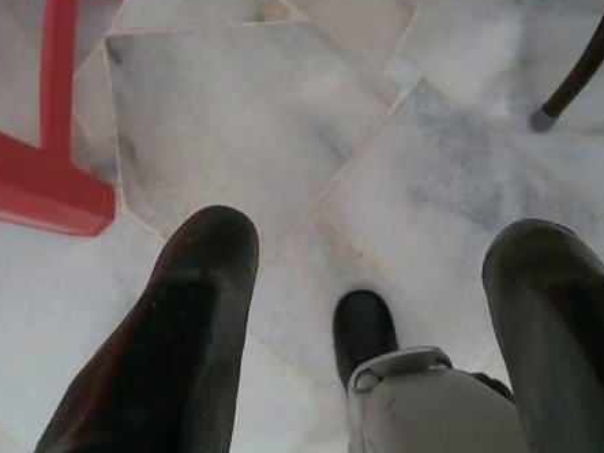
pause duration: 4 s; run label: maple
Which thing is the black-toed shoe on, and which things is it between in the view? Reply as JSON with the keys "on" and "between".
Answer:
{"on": "marble floor", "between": ["left gripper finger", "right gripper finger"]}
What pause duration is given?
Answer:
The pause duration is 4 s.
please estimate depth for the pale marble floor near [262, 116]
Answer:
659 mm
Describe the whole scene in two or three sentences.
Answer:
The camera looks down at a floor of irregular pale marble pieces with grey veining. Two dark gripper fingers reach in from the bottom, with a black shoe tip and light-coloured clothing between them. Part of a red object is at the upper left, and a thin dark leg with a grey tip stands at the upper right.
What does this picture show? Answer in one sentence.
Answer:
It shows a downward view of a pale marble floor with two dark gripper fingers in front, a black-toed shoe below a light trouser leg, and part of a red object at the left.
